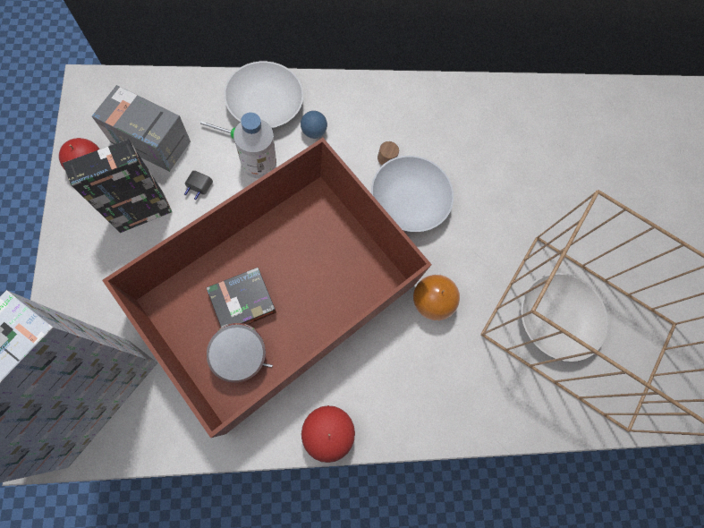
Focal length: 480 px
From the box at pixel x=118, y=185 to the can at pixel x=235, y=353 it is twenty-nine centimetres.
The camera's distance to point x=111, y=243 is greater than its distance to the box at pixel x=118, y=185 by eleven centimetres.
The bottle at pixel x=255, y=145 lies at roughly seventy-six centimetres from the camera.
